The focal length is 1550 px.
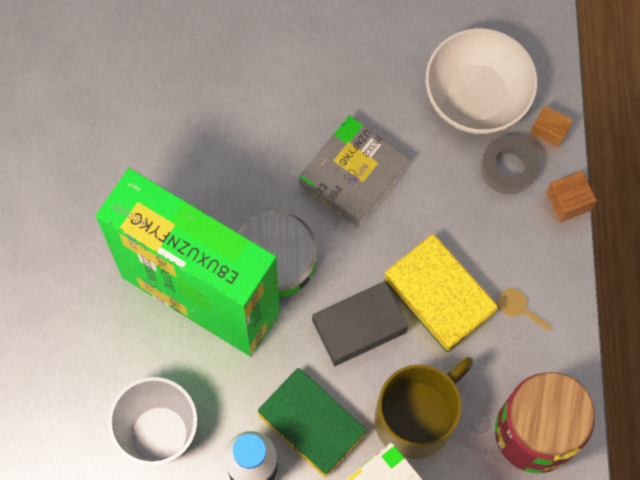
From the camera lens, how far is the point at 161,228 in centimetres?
137.3

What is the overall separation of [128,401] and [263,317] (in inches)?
6.03

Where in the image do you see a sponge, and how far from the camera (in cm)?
(440, 292), 155.3 cm

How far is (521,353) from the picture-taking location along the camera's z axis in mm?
1567

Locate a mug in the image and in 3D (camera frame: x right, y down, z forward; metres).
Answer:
(420, 408), at (0.100, 0.168, 1.546)

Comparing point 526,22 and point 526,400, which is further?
point 526,22

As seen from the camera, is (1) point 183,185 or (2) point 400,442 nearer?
(2) point 400,442

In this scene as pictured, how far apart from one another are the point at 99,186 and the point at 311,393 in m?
0.315

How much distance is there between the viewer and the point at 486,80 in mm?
1646

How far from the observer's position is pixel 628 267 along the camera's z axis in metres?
2.563

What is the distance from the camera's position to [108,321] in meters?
1.571

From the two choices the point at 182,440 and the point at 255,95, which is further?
the point at 255,95

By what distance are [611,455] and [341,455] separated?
3.523ft

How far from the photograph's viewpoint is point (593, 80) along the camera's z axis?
2656 mm

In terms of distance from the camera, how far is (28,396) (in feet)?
5.080

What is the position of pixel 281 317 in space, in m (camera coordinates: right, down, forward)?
(-0.039, 0.079, 1.575)

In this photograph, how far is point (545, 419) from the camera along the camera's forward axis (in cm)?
143.3

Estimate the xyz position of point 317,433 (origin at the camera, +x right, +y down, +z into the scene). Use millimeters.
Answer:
(-2, 189, 1513)

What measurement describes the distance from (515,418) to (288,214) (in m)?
0.317
